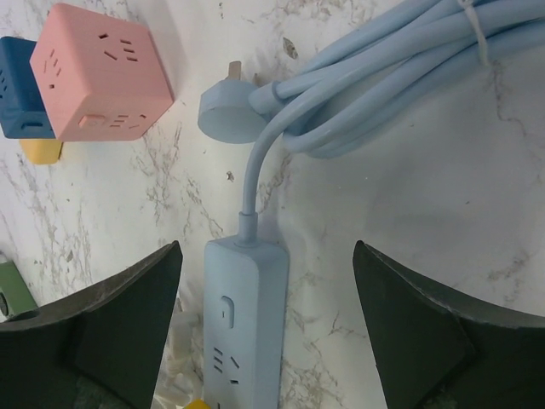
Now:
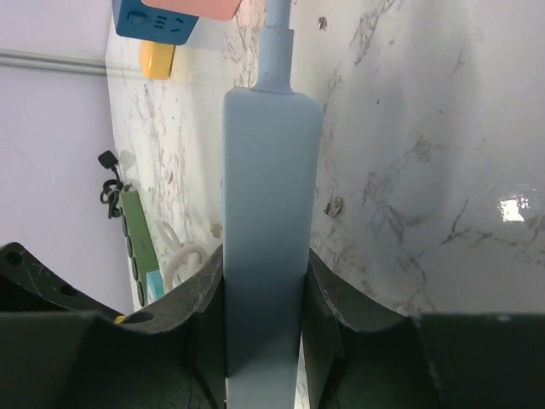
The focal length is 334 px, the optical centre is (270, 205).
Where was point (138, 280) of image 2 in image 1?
hidden
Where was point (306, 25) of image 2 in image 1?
[216, 172]
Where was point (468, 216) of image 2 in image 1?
[340, 319]
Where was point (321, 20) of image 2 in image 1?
[228, 173]
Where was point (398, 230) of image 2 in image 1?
[301, 324]
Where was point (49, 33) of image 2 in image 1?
out of view
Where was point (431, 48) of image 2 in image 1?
[308, 220]
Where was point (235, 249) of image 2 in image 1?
moved
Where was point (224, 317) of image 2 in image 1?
on the gripper
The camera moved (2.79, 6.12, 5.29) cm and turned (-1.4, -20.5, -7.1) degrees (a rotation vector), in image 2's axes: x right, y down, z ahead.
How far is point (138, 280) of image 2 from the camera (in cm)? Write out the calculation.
Same point in image 1: hidden, so can't triangulate
Depth by eye ≈ 49.1 cm
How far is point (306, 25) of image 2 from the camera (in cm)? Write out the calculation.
Same point in image 1: (216, 172)
Lens distortion: small
Without the rotation = (216, 172) rotated by (1.4, 20.5, 7.1) degrees = (342, 164)
Shift in y = 164 − 25 = 139 px
Pixels from centre = 164 − 205 = -41 px
Depth = (focal length × move down − pixels from centre × move ahead) / shift = (334 × 6.12 − (-41) × 5.29) / 139 = (2044.08 − (-216.89)) / 139 = 2260.97 / 139 = 16.3 cm
